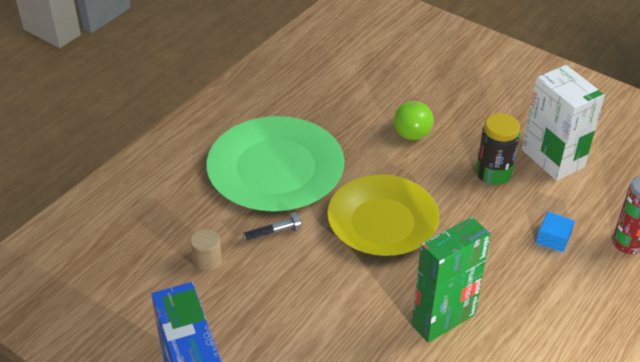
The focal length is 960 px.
Can you tell how much farther the camera is from the jar at (497, 148) than from the point at (428, 282)?
[A] 25 cm
[B] 17 cm
-> [A] 25 cm
Depth estimate for the point at (626, 210), please.
[A] 233 cm
[B] 555 cm
[C] 359 cm
[D] 151 cm
-> [D] 151 cm
Give me the depth of the block at (555, 231).
[A] 79 cm
[B] 155 cm
[C] 304 cm
[D] 40 cm
-> [B] 155 cm
Give the depth of the box at (450, 278) relative to the camera.
[A] 84 cm
[B] 53 cm
[C] 135 cm
-> [C] 135 cm
Find the depth of the point at (317, 142).
[A] 173 cm
[B] 98 cm
[C] 307 cm
-> [A] 173 cm
Which object, the point at (408, 122) or the point at (456, 302), has more distance to the camera?
[A] the point at (408, 122)
[B] the point at (456, 302)
-> [A] the point at (408, 122)
What's the distance from my viewpoint to the point at (120, 285)?
[A] 151 cm
[B] 86 cm
[C] 266 cm
-> [A] 151 cm
The point at (617, 63): less than 130 cm from camera?
[A] No
[B] Yes
-> [A] No
